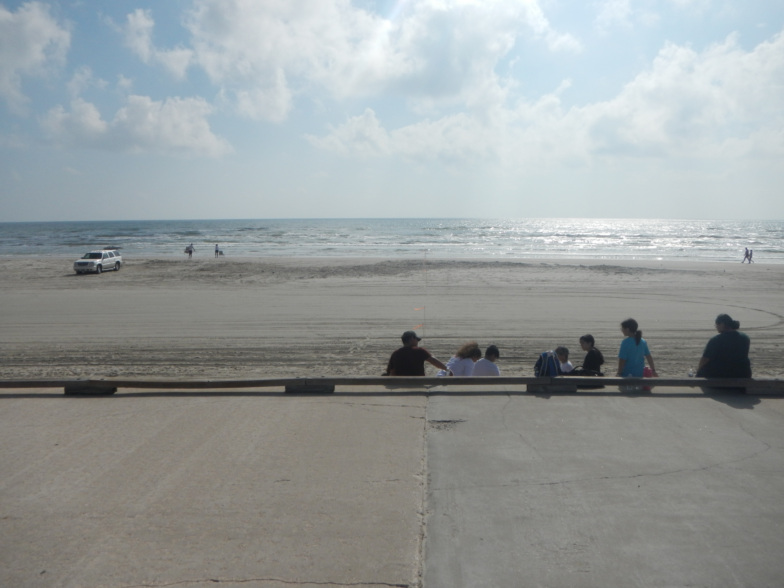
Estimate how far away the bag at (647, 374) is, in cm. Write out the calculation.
Edge pixels: (648, 366), (648, 390)
Real size ≈ 31.8 cm
Size in pixels = 390 - 366 = 24 px
Focal length ≈ 630 px
Distance = focal length · real size / size in pixels = 630 · 31.8 / 24 = 834.8 cm
